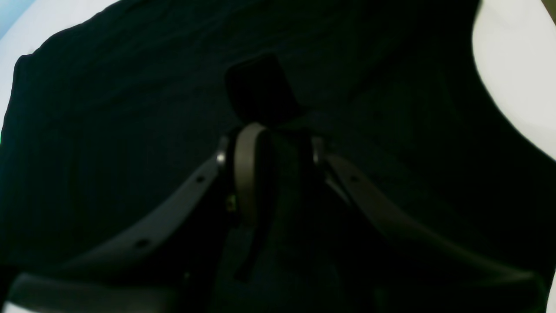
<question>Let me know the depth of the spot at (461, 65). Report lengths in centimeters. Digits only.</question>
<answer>17.0</answer>
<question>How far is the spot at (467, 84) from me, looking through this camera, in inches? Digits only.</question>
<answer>6.5</answer>
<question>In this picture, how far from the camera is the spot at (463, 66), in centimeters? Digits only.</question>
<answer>17.0</answer>
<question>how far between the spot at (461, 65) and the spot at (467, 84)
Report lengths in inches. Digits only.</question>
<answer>0.7</answer>
